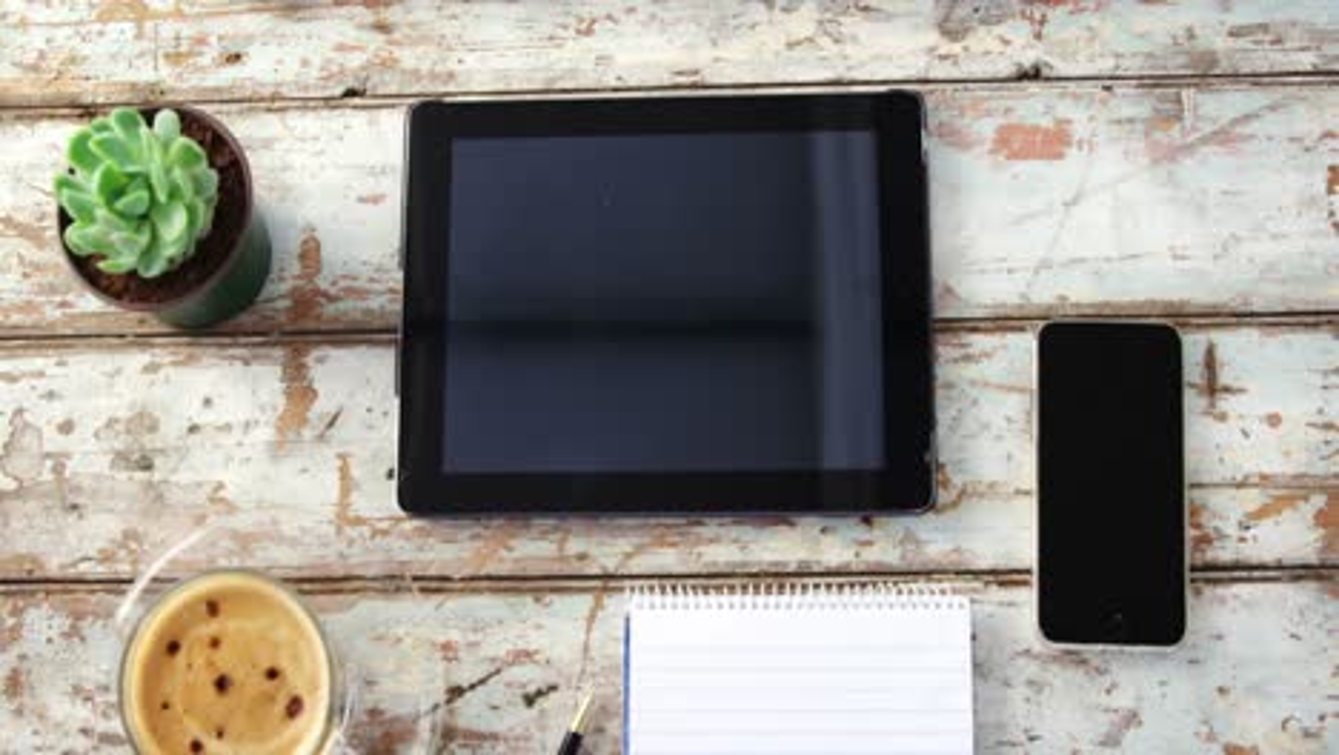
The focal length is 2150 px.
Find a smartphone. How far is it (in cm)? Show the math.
Location: (1111, 484)
Endpoints: (1108, 324), (1111, 644)
Size in pixels = √((1111 − 1108)² + (644 − 324)²) = 320 px
Actual size ≈ 14.2 cm
Distance from the camera = focal length × actual size / size in pixels = 2150 × 14.2 / 320 = 95.4 cm
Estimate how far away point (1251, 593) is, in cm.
95.3
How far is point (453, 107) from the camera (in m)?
0.973
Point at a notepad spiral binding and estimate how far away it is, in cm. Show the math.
Location: (791, 596)
Endpoints: (628, 599), (965, 599)
Size in pixels = 965 − 628 = 337 px
Actual size ≈ 15.0 cm
Distance from the camera = focal length × actual size / size in pixels = 2150 × 15.0 / 337 = 95.7 cm
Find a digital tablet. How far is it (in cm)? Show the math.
Location: (668, 304)
Endpoints: (404, 310), (925, 304)
Size in pixels = √((925 − 404)² + (310 − 304)²) = 521 px
Actual size ≈ 23.1 cm
Distance from the camera = focal length × actual size / size in pixels = 2150 × 23.1 / 521 = 95.3 cm
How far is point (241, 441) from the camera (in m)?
0.981
